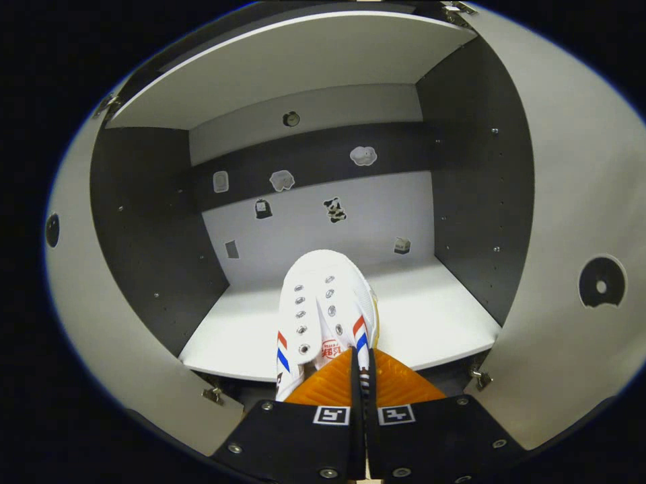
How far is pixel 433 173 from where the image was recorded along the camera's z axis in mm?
353

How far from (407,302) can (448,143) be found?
30.3 cm

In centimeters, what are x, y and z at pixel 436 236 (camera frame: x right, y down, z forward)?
(23.8, -1.3, 40.7)

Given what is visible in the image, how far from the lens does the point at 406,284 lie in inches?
14.27

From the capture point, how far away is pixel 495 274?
206 millimetres

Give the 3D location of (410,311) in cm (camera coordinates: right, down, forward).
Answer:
(13.0, 12.1, 29.0)

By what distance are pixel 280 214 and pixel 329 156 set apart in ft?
0.523

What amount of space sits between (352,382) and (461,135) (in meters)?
0.332

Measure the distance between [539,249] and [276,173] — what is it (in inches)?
16.70

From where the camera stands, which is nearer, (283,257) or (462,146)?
(462,146)

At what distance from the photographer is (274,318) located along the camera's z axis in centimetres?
34.8

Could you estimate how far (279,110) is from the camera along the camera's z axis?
340 millimetres

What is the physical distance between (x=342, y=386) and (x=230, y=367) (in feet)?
0.837

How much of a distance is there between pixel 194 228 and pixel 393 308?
432 millimetres

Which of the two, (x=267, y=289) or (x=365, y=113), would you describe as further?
(x=267, y=289)

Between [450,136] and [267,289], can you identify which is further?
[267,289]

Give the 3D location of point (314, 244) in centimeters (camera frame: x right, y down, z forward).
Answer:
(-1.8, 0.6, 44.7)

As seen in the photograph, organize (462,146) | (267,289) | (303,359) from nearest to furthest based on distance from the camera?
(303,359) < (462,146) < (267,289)

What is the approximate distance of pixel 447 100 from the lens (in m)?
0.213

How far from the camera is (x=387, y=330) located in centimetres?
26.6

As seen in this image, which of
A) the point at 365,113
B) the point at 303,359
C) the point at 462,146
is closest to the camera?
the point at 303,359

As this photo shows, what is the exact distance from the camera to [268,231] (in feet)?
1.449

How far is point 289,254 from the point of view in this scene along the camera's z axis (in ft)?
1.510
